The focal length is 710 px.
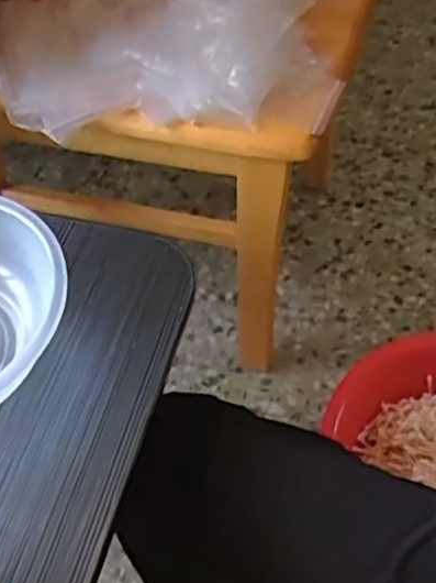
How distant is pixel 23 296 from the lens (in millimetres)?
438

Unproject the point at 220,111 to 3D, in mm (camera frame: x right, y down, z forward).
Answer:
(2, -170, 661)

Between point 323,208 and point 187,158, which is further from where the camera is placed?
point 323,208

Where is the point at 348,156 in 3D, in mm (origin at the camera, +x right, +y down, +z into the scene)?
(232, -241, 1266)

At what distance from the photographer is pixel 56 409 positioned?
410 mm

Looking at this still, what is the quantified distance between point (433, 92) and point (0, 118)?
36.75 inches

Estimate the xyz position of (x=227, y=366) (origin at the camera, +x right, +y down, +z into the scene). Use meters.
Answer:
(0.013, 0.105, 1.005)

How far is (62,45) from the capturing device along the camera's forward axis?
755 mm

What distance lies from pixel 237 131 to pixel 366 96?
2.592ft

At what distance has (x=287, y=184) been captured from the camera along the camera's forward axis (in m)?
0.713

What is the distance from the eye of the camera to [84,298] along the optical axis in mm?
452

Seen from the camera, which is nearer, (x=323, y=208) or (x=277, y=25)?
(x=277, y=25)

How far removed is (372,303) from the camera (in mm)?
1073

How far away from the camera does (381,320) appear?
1056 millimetres

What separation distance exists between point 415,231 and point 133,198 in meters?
0.478

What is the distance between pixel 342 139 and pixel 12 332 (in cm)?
98.4

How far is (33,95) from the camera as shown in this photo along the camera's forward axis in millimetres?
700

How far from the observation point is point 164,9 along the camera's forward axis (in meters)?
0.763

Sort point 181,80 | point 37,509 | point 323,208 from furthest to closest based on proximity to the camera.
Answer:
1. point 323,208
2. point 181,80
3. point 37,509

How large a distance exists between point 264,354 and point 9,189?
0.404 m

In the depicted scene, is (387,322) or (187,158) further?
(387,322)

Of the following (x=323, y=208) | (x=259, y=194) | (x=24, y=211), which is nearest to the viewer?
(x=24, y=211)

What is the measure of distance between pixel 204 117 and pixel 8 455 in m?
0.390
